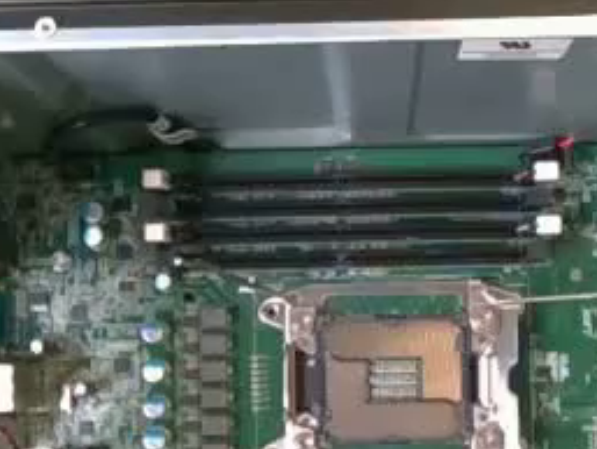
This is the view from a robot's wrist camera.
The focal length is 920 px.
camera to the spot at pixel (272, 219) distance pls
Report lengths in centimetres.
About 36.4 cm.

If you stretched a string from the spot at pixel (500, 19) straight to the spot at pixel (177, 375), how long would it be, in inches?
About 8.0 in.

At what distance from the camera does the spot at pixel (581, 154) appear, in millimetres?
About 358 mm.

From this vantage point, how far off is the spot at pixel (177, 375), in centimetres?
About 36.0 cm.

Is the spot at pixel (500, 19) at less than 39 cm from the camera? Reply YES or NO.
YES.

